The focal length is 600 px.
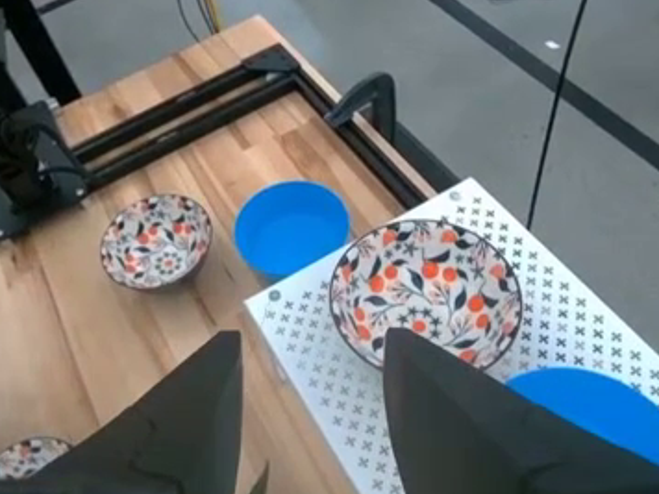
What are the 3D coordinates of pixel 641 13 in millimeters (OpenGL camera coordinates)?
(1067, 805, -2200)

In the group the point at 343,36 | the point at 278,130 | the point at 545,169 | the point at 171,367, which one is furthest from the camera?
the point at 343,36

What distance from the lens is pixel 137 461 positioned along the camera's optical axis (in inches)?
2.29

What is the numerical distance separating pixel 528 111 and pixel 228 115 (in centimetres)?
142.8

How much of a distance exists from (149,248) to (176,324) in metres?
0.098

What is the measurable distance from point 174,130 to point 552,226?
4.119ft

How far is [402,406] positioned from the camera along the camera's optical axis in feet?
0.313

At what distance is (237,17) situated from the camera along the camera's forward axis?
240.5cm

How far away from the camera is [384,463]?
0.394 m

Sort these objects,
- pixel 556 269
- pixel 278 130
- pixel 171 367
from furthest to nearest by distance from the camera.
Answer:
pixel 278 130, pixel 171 367, pixel 556 269

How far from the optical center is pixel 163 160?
75.7 cm

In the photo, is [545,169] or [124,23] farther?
[124,23]

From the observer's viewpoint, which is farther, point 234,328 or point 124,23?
point 124,23

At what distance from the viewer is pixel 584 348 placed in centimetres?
43.0

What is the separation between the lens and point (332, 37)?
7.444ft

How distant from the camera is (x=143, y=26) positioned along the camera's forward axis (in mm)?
2390

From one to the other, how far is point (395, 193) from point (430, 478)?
0.613 m

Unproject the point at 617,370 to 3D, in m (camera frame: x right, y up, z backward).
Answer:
(0.189, -0.082, -0.419)

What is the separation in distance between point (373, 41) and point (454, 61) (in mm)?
313

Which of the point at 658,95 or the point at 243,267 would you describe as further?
the point at 658,95

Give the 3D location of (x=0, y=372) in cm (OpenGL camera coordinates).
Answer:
(-35.0, -13.4, -59.9)

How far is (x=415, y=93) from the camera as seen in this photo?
2056 mm

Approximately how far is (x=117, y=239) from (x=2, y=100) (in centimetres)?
49.5
